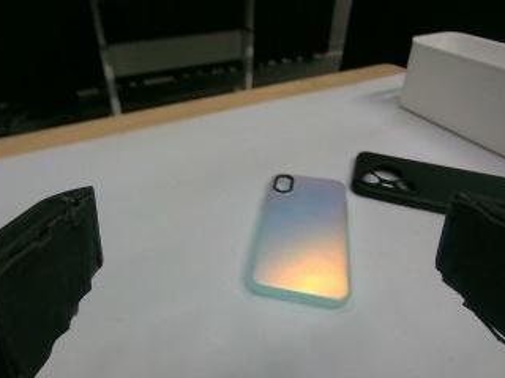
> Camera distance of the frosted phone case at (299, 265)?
~10.4in
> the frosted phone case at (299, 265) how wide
~3.0in
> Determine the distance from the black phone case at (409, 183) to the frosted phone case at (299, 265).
~6.4in
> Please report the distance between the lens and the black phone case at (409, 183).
~13.5in
